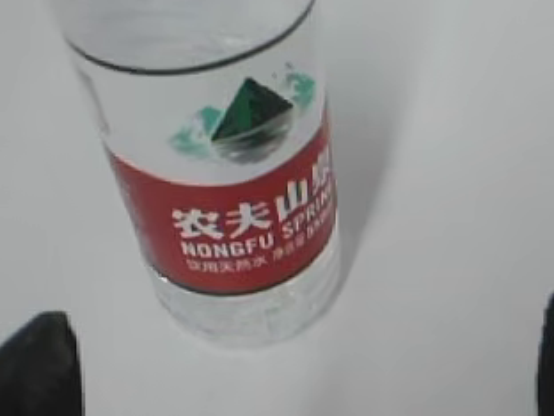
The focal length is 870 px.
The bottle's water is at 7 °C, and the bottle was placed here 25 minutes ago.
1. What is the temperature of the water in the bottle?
7 °C
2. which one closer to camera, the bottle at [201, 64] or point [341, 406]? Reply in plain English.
The bottle at [201, 64].
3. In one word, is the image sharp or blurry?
Blurry
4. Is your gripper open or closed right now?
Open
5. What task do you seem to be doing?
I seem to be reaching to pick up a water bottle.
